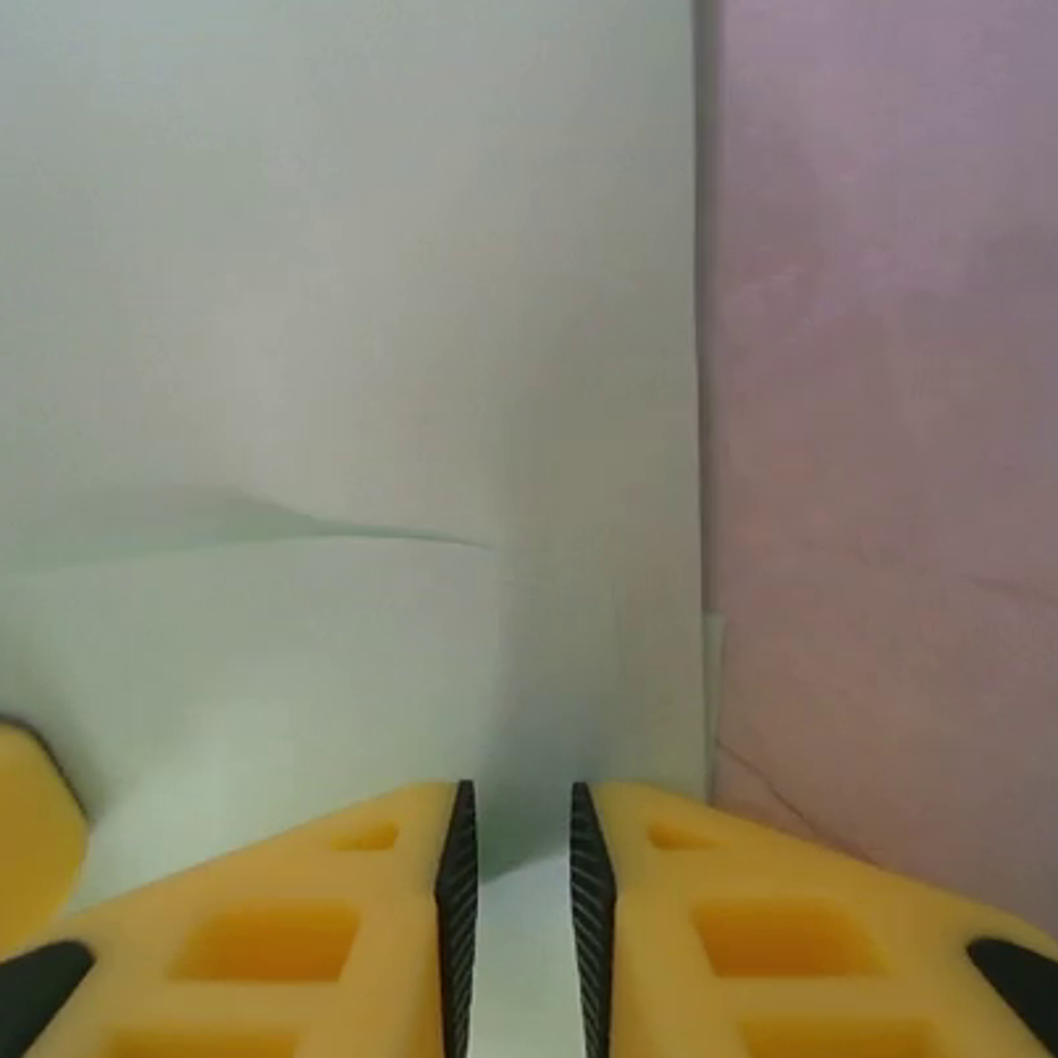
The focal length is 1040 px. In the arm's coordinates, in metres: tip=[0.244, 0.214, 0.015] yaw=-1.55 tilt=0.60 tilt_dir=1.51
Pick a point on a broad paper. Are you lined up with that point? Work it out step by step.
Broad paper: at (203, 206)
Spot straight below the gripper: (529, 828)
Offset right in the image ≈ -0.027 m
Offset up in the image ≈ 0.055 m
Image right, in the arm's axes = (cos(yaw), sin(yaw)) = (cos(-1.55), sin(-1.55)) = (0.021, -1.000)
Image up, in the arm's axes = (-sin(yaw), cos(yaw)) = (1.000, 0.021)
Move = offset right * image right + offset up * image up = -0.027 * (0.021, -1.000) + 0.055 * (1.000, 0.021) = (0.054, 0.028) m
Goal = tip + move = (0.244, 0.214) + (0.054, 0.028) = (0.298, 0.242) m
Length of the move = sqrt(0.054^2 + 0.028^2) = 0.061 m
Lined up (within 0.02 m)? 0.061 >= 0.02, so no
